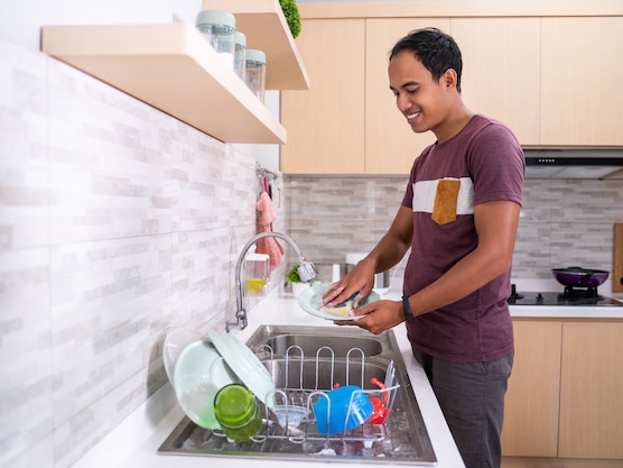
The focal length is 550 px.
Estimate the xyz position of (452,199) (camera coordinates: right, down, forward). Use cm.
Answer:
(37, -9, 144)

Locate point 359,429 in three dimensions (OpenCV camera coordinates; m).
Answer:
(0.09, 0.37, 1.05)

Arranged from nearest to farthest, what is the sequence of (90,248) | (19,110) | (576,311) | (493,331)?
(19,110), (90,248), (493,331), (576,311)

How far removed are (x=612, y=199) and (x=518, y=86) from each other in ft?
2.93

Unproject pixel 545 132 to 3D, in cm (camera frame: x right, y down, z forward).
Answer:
(116, -50, 274)

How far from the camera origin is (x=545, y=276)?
10.1ft

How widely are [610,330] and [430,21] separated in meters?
1.72

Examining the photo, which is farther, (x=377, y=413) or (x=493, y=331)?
(x=493, y=331)

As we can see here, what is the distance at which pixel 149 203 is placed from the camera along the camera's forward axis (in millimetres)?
1037

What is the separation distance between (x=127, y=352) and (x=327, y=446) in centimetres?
39

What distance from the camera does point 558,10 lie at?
2.71m

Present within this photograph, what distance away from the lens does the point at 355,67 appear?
2795 mm

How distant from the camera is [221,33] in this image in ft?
3.15

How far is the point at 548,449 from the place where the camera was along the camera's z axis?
2.60 metres

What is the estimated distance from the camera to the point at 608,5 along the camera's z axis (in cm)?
269

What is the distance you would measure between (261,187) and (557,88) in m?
1.59

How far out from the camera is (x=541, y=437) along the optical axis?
2.60 meters

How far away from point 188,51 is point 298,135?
217 cm

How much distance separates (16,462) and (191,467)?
0.29 metres

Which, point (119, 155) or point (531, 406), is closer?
point (119, 155)

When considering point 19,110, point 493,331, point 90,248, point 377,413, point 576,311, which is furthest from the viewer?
point 576,311

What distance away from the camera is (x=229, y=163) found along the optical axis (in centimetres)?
168

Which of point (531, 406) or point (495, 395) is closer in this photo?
point (495, 395)
